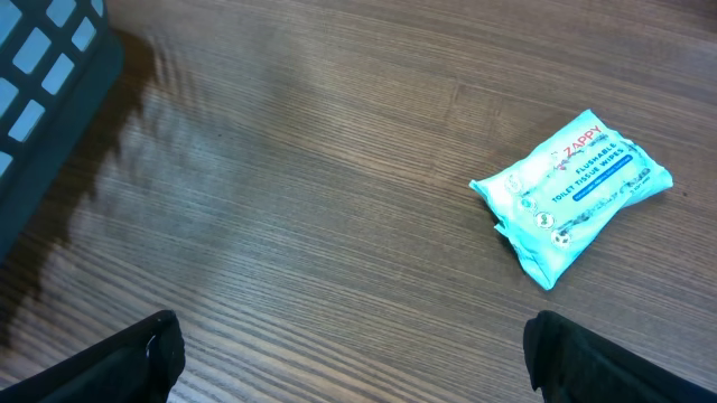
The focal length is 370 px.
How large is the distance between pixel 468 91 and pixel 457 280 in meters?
0.156

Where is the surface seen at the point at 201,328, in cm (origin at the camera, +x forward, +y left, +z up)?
(24.2, 10.6, -8.4)

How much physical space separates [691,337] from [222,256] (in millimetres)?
326

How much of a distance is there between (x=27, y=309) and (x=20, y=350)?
0.026m

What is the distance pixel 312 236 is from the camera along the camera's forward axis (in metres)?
0.262

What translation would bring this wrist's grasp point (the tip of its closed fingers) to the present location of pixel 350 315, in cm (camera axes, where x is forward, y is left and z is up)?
(15.1, 0.5, -4.2)

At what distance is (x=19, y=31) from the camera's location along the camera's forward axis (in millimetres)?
207

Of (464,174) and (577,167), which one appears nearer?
(577,167)

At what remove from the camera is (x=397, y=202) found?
271 mm

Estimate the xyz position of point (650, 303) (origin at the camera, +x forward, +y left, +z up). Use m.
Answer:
(0.249, -0.202, -0.070)

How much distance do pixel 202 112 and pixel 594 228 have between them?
29.8 centimetres

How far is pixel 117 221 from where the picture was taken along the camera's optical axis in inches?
10.37

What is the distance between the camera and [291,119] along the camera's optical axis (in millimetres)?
291

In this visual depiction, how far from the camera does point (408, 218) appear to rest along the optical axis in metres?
0.267

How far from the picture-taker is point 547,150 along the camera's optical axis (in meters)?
0.253

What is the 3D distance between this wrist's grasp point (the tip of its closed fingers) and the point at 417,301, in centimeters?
16.3

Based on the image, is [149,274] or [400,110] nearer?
[149,274]

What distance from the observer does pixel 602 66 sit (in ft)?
1.016

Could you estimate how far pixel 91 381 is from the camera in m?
0.065

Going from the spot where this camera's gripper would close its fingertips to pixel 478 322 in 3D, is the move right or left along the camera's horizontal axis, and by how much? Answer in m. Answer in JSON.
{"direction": "right", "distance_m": 0.082}

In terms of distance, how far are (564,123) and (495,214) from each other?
113 millimetres

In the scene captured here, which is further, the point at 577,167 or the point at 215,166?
the point at 215,166

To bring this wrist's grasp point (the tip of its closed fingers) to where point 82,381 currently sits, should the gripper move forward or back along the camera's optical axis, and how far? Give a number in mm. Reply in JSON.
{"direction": "back", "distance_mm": 32}

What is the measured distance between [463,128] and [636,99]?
15.1 centimetres

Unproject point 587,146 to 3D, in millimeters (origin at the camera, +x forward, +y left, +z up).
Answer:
(249, -158, 39)
